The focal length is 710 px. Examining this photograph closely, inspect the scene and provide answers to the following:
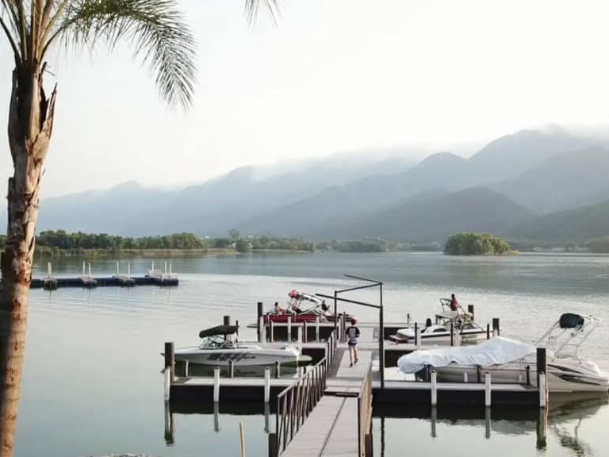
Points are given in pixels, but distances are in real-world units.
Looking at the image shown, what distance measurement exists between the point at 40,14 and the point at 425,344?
28.6m

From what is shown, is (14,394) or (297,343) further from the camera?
(297,343)

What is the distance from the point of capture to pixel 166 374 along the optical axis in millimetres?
23070

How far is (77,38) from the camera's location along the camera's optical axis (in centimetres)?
1057

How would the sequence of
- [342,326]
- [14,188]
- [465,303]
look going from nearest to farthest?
1. [14,188]
2. [342,326]
3. [465,303]

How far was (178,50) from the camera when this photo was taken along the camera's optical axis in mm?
11440

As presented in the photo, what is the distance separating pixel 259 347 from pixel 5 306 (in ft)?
65.7

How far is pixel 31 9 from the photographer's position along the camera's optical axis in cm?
895

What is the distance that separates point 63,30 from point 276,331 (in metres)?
33.0

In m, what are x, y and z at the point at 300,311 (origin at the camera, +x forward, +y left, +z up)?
(42.92, 0.22, -5.01)

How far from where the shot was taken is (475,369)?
2488 centimetres

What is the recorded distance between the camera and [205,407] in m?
22.9

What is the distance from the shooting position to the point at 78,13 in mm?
10008

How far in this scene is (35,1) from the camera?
866 cm

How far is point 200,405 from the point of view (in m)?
23.0

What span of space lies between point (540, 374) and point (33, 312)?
45.4 metres

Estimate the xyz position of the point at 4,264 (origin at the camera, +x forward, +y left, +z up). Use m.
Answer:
(8.49, 3.63, -0.44)

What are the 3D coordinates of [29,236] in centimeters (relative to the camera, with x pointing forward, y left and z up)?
(861, 337, -9)

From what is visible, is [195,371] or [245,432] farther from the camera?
[195,371]

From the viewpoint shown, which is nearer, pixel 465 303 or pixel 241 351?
pixel 241 351

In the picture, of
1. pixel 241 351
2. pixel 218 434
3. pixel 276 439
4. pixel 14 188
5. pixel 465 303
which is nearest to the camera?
pixel 14 188

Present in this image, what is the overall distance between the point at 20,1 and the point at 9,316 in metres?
3.77

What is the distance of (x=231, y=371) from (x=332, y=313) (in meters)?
18.2
